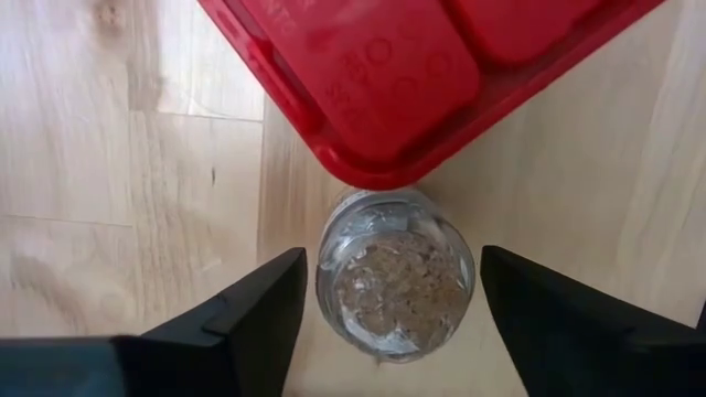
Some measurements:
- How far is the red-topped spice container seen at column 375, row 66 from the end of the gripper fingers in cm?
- The distance from the fingertips to the red-topped spice container seen at column 375, row 66 is 7.5 centimeters.
